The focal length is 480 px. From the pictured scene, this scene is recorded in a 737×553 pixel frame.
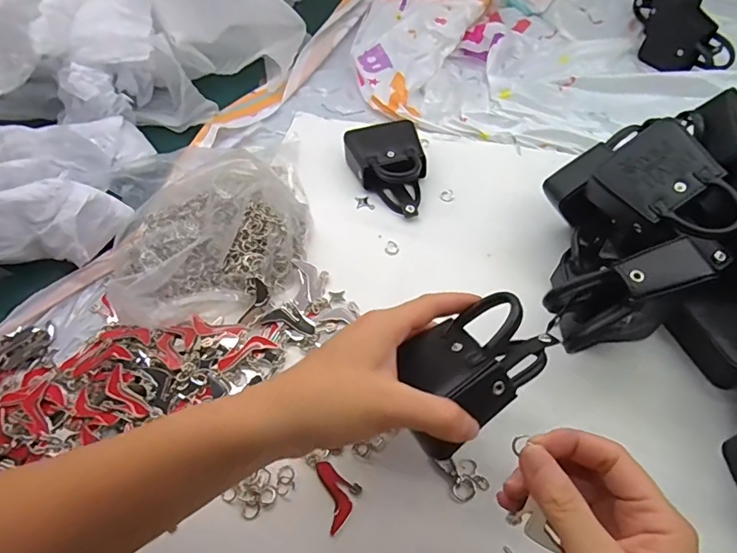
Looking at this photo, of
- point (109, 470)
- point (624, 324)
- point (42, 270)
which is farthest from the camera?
point (42, 270)

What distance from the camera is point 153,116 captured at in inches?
22.24

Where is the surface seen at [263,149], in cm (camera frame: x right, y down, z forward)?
(-11.3, -13.8, 52.7)

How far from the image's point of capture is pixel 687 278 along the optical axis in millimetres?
286

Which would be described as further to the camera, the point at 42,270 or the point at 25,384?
the point at 42,270

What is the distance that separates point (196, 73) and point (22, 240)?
0.28m

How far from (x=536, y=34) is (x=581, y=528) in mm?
656

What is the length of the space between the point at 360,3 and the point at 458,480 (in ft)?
2.18

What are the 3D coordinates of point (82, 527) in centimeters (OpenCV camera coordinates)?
(-13.0, 11.4, 22.5)

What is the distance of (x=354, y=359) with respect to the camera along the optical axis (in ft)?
0.80

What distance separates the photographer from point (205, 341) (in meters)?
0.39

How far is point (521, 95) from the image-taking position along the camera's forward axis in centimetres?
57.0

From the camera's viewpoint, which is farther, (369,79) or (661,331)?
(369,79)

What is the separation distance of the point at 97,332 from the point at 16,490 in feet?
0.65

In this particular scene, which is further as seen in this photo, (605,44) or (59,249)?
(605,44)

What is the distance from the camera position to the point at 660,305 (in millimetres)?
321

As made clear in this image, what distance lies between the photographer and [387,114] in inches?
21.74

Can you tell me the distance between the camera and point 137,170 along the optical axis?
484 millimetres

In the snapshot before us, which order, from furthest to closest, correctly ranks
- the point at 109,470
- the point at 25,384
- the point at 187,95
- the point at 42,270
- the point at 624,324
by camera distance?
1. the point at 187,95
2. the point at 42,270
3. the point at 25,384
4. the point at 624,324
5. the point at 109,470

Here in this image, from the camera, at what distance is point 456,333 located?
313 millimetres

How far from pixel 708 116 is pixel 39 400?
584 mm

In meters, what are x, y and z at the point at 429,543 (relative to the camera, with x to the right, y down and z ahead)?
(0.040, 0.173, 0.310)

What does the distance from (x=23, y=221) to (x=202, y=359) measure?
0.690 ft
